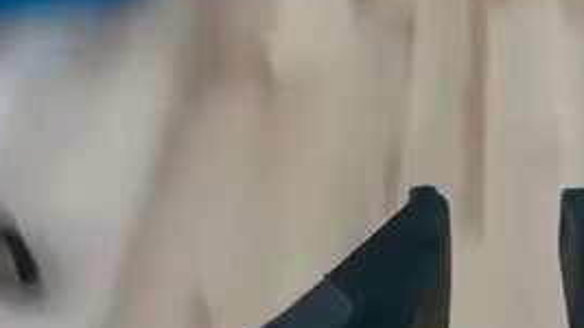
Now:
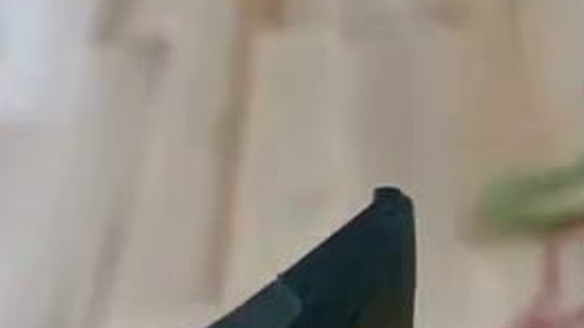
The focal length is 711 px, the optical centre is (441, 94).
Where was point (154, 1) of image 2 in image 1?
out of view
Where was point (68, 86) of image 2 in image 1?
[339, 44]
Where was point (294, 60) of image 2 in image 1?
[521, 33]
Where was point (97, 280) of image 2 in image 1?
[384, 205]
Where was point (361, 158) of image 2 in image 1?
out of view
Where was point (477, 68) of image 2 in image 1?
out of view
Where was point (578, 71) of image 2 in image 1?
out of view
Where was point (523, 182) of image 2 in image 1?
out of view
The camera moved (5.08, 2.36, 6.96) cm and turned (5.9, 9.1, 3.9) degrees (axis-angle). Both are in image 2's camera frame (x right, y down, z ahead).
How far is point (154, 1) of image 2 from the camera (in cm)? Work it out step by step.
Match in image 1: out of view, so can't triangulate
Depth by eye: about 38.1 cm
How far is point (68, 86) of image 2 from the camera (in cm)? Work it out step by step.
Match in image 1: (339, 44)
Lens distortion: small
Without the rotation = (339, 44) rotated by (-5.9, -9.1, -3.9) degrees = (219, 128)
Shift in x = 219 - 68 = 151 px
Pixels from centre = 219 - 441 = -222 px
Depth = (focal length * move right - pixels from centre * move ahead) / shift = (711 * 5.08 - (-222) * 6.96) / 151 = (3611.88 - (-1545.12)) / 151 = 5157 / 151 = 34.2 cm
